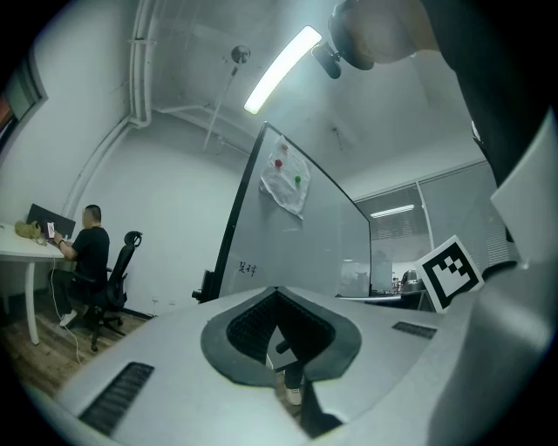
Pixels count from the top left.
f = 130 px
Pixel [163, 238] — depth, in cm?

approx. 155.9 cm

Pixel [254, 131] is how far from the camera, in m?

approx. 2.245 m

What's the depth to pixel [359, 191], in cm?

approx. 202.8 cm

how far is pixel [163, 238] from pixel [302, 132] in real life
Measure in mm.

approx. 3007 mm

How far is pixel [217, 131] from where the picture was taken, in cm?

approx. 211.6 cm

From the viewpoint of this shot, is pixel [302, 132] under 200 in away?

yes

